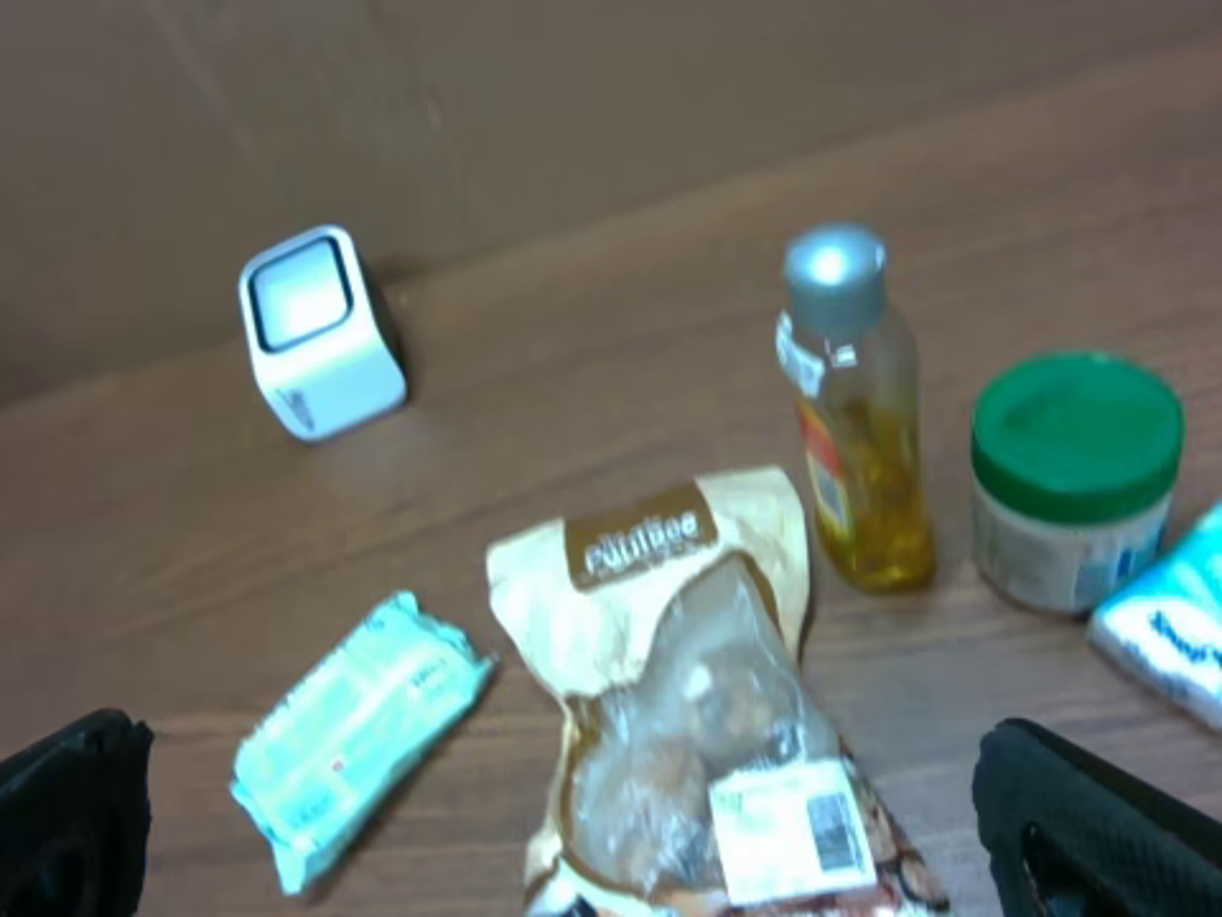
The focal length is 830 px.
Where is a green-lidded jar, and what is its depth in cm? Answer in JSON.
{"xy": [1080, 416], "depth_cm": 28.6}
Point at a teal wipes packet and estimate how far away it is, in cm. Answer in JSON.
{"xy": [383, 696], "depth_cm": 38.6}
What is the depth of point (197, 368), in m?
0.709
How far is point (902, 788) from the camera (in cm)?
30.6
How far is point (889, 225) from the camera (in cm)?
51.9
